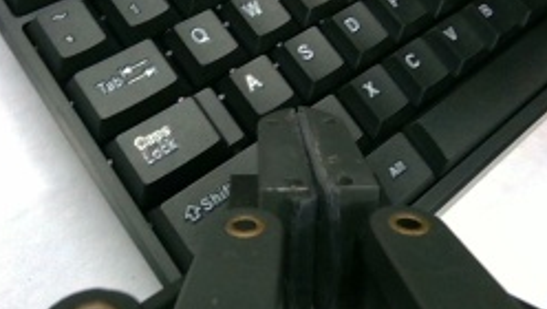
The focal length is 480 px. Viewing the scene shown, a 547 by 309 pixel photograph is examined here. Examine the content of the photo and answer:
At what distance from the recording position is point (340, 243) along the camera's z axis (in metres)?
0.08

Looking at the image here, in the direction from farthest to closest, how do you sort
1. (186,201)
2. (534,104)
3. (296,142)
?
(534,104) > (186,201) > (296,142)

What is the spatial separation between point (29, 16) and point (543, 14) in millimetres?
168

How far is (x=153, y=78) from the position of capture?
118mm

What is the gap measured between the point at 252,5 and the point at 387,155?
0.06 metres

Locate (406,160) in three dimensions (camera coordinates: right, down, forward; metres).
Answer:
(0.036, 0.001, 0.132)

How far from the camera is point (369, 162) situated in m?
0.13

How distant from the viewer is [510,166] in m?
0.16

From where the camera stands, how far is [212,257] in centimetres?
6.5

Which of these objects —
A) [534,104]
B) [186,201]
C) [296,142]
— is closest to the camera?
[296,142]

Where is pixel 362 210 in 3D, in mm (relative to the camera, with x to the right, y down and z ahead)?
(14, 9, 77)

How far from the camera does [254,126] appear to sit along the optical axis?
12.5 cm

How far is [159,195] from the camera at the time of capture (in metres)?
0.11

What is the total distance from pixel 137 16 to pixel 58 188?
0.05m

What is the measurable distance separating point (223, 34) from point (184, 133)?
31 millimetres

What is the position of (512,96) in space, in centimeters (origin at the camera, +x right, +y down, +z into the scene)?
(7.5, -1.8, 15.0)

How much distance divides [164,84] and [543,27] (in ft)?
0.43

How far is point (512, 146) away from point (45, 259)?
0.15 meters

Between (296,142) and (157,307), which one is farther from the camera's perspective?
(296,142)

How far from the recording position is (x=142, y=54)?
12.0 centimetres

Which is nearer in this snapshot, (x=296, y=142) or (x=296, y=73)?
(x=296, y=142)

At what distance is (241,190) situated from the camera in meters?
0.09

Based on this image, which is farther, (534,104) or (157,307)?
(534,104)
